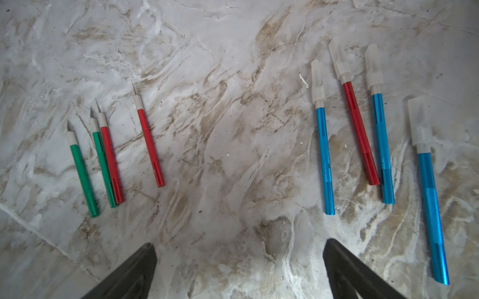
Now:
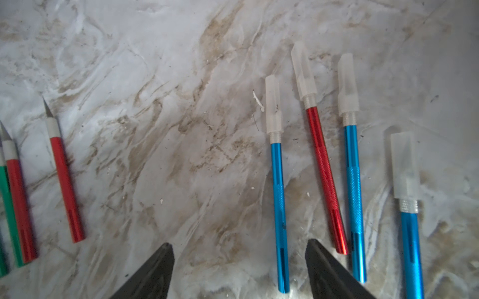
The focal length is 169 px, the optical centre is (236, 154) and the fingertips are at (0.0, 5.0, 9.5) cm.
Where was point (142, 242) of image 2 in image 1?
[212, 186]
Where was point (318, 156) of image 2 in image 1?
[353, 116]
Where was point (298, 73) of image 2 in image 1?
[335, 59]
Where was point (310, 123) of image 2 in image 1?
[346, 93]
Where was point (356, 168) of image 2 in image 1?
[382, 123]
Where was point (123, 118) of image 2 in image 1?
[195, 95]
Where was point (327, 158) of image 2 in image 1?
[360, 117]
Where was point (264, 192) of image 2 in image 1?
[310, 145]
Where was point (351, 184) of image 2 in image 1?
[380, 135]
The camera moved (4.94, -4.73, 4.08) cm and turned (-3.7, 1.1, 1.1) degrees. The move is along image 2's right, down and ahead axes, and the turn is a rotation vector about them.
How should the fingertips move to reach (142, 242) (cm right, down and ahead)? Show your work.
In image 1: (212, 186)
Lens distortion: small
With the camera's turn undone = (212, 186) rotated by (3.7, -1.1, -1.1) degrees = (209, 175)
Shift in x = 209 − 142 = 67 px
Pixels from centre = 209 − 236 = -27 px
Depth = (focal length × move right − pixels from centre × move ahead) ÷ shift = (169 × 4.94 − (-27) × 4.08) ÷ 67 = (834.86 − (-110.16)) ÷ 67 = 945.02 ÷ 67 = 14.1 cm
Right of the camera ≈ -7.9 cm
Down from the camera ≈ 6.8 cm
Offset = (right, down, depth) − fingertips = (-7.9, 6.8, 14.1) − (0.0, 5.0, 9.5) = (-7.9, 1.8, 4.6) cm
Between the fingers? no
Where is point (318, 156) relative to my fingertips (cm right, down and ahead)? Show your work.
In image 1: (353, 116)
Lens distortion: small
With the camera's turn undone = (353, 116) rotated by (3.7, -1.1, -1.1) degrees = (349, 103)
Shift in y = 103 − 156 = -53 px
Pixels from centre = 103 − 154 = -51 px
Depth = (focal length × move down − pixels from centre × move ahead) ÷ shift = (169 × (-4.73) − (-51) × 4.08) ÷ (-53) = (-799.37 − (-208.08)) ÷ (-53) = -591.29 ÷ (-53) = 11.2 cm
Right of the camera = (x − centre x) × depth ÷ focal length = (318 − 236) × 11.2 ÷ 169 = 5.4 cm
Down from the camera = (y − centre y) × depth ÷ focal length = (156 − 154) × 11.2 ÷ 169 = 0.1 cm
Offset = (right, down, depth) − fingertips = (5.4, 0.1, 11.2) − (0.0, 5.0, 9.5) = (5.4, -4.9, 1.7) cm
Between the fingers? no
